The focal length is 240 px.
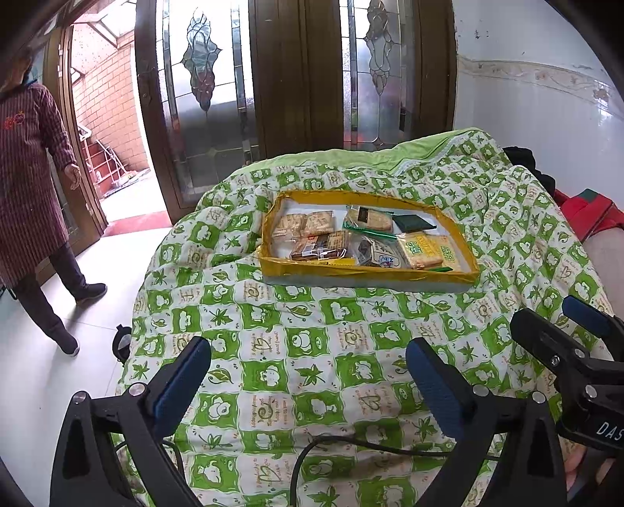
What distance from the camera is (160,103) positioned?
85.2 cm

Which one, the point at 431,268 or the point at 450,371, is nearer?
the point at 450,371

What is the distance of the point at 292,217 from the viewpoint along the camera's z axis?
1.228ft

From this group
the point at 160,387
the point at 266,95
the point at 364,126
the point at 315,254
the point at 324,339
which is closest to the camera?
the point at 160,387

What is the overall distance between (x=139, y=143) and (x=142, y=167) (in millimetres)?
421

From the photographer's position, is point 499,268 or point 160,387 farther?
point 499,268

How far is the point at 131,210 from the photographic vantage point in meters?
1.701

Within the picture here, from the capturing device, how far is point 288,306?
0.266 meters

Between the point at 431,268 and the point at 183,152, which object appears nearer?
the point at 431,268

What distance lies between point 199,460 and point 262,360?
0.121m

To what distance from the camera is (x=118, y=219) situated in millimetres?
1566

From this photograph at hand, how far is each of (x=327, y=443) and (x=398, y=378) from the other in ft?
0.313

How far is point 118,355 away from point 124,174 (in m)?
3.680

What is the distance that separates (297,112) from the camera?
94.2 centimetres

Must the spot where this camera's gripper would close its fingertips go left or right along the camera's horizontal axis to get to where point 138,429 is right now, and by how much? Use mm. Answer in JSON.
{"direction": "left", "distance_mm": 48}

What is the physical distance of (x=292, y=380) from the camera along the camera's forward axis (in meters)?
0.211

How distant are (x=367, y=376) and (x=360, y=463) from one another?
88mm

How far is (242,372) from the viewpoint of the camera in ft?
0.705

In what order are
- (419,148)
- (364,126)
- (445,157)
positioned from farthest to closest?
(364,126) → (419,148) → (445,157)

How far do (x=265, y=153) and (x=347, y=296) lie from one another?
1.049 meters

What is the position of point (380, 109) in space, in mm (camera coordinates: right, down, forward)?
(350, -769, 930)

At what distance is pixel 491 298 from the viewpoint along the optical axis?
0.232 m

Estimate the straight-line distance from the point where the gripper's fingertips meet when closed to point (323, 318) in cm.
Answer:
13.3

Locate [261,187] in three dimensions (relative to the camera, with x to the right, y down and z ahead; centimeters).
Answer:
(-8.4, -14.7, 40.7)

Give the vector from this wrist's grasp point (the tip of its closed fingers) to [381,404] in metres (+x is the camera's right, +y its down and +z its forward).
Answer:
(0.066, 0.087, 0.053)

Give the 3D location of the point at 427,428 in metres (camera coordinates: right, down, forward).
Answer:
(0.110, 0.148, 0.165)

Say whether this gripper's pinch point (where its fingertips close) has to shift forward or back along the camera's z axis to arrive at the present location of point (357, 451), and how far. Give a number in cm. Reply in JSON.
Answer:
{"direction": "forward", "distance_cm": 1.9}
